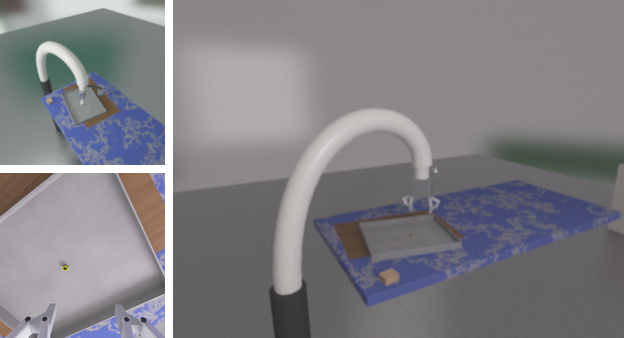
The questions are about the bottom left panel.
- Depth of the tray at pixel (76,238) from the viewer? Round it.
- 21 centimeters
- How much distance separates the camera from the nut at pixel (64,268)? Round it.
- 23 centimeters
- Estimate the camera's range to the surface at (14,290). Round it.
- 25 centimeters
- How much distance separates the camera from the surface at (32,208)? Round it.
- 19 centimeters
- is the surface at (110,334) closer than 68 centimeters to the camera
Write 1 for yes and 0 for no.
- 1
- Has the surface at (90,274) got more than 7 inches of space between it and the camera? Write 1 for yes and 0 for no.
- 1
